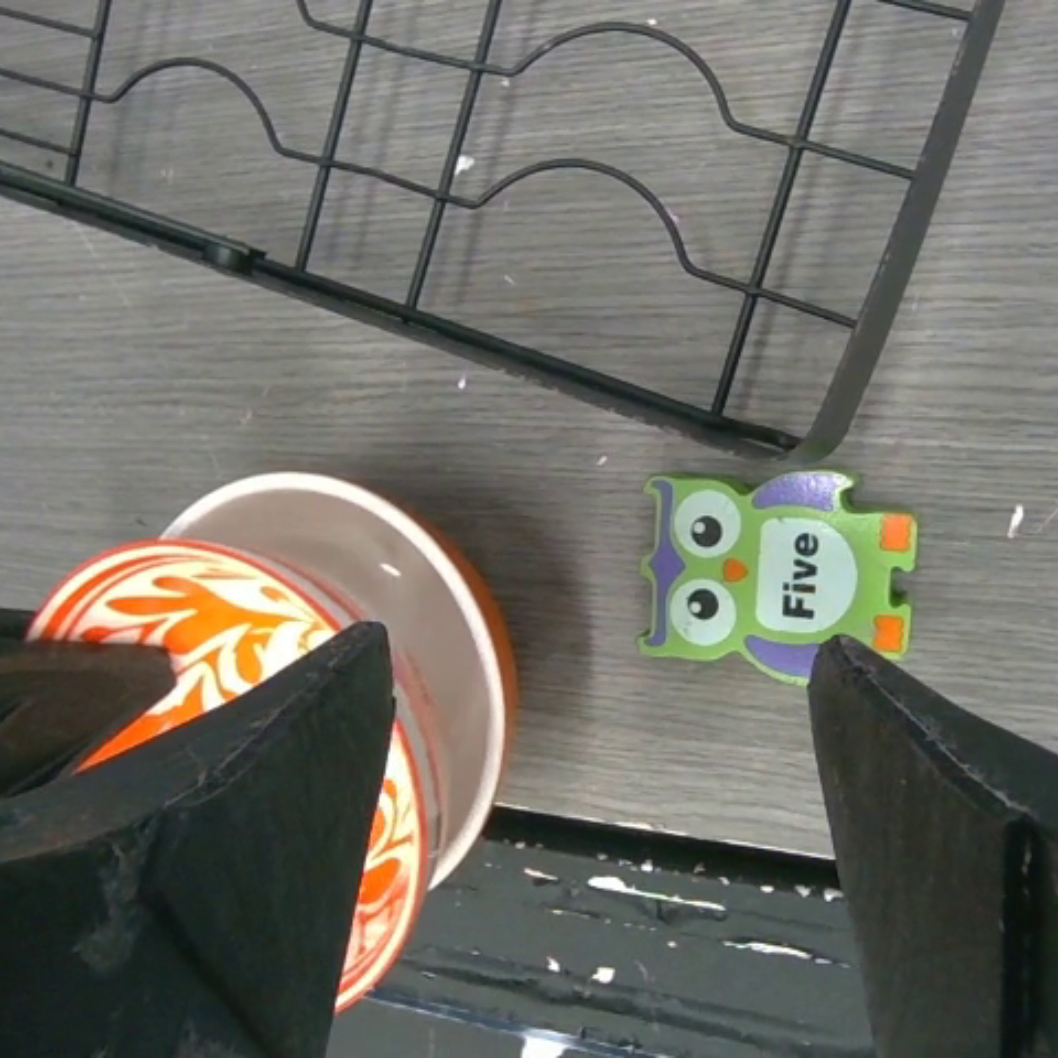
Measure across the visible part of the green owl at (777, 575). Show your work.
Physical span ≈ 6.3 cm
Endpoints: (644, 572), (891, 579)
Span in the image = √((891 - 644)² + (579 - 572)²) = 247 px
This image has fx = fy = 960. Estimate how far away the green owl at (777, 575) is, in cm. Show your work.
Depth = focal length × physical span / span in the image = 960 × 6.3 / 247 = 24.5 cm
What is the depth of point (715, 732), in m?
0.270
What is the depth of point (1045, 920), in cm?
7.0
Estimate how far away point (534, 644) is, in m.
0.285
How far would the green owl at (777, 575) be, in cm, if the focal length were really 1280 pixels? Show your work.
Depth = focal length × physical span / span in the image = 1280 × 6.3 / 247 = 32.6 cm
